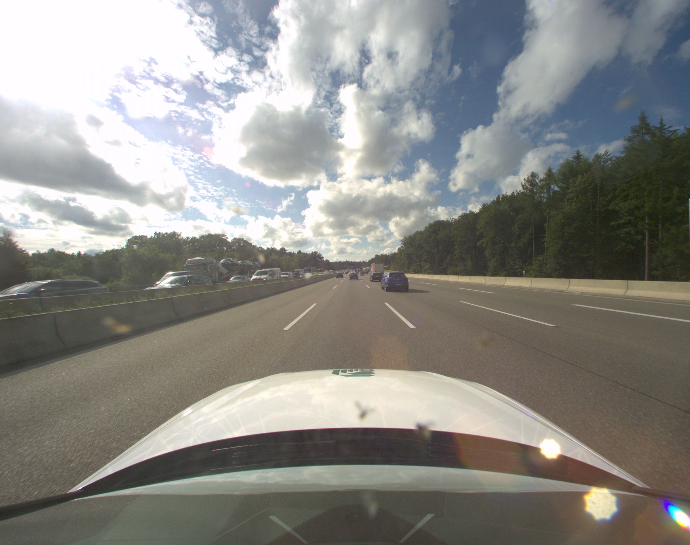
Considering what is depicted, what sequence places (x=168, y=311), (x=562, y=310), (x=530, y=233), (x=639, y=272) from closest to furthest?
(x=168, y=311) → (x=562, y=310) → (x=639, y=272) → (x=530, y=233)

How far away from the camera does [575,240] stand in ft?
147

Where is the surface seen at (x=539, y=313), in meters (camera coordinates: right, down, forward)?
(6.48, 1.44, 8.81)

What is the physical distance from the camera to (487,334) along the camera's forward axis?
6.07 meters

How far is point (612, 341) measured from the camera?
17.3 ft

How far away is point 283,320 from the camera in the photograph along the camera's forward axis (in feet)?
27.5

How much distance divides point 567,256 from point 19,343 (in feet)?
201

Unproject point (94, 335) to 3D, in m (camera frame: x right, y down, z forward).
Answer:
(-6.01, 1.49, 6.08)

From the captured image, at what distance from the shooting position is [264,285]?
1852 centimetres

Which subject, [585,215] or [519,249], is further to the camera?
[519,249]

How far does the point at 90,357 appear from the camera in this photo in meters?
4.89

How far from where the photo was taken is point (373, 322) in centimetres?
787

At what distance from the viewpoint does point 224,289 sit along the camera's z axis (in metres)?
13.4

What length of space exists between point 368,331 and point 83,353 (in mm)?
6009

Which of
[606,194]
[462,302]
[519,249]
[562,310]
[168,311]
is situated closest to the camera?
[168,311]

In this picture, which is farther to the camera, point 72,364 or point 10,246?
point 10,246

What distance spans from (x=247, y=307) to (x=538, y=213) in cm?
6518

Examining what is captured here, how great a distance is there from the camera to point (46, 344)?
204 inches

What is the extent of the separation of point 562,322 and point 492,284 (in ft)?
66.2

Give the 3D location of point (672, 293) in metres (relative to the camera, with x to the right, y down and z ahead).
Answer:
(14.28, 1.00, 11.42)

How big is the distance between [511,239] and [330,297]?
3025 inches

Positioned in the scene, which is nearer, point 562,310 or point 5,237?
point 562,310

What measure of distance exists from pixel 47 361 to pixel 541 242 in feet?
255
